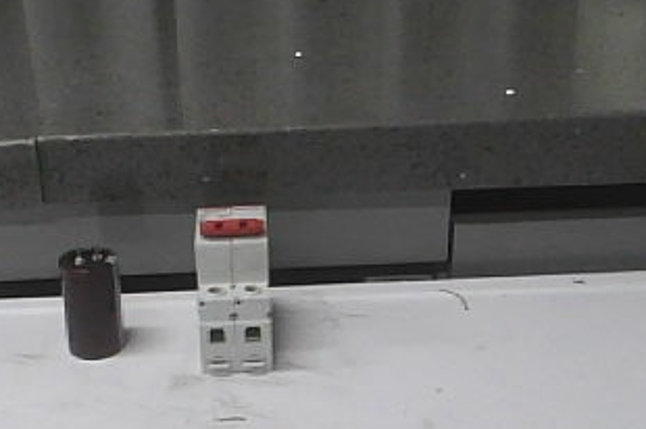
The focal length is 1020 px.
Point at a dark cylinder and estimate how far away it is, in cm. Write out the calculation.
Position in the image: (90, 280)
Edge pixels: (86, 248), (98, 357)
Span in pixels = sqrt((98 - 86)^2 + (357 - 248)^2) = 110 px
Real span ≈ 5.8 cm
Distance = focal length * real span / span in pixels = 1020 * 5.8 / 110 = 53.8 cm
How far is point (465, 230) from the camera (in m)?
0.592
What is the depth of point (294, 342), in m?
0.537
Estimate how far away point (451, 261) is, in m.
0.604
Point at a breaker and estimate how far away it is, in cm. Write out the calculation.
Position in the image: (230, 234)
Edge pixels: (229, 207), (237, 371)
Span in pixels = sqrt((237 - 229)^2 + (371 - 207)^2) = 164 px
Real span ≈ 8.2 cm
Distance = focal length * real span / span in pixels = 1020 * 8.2 / 164 = 51.0 cm
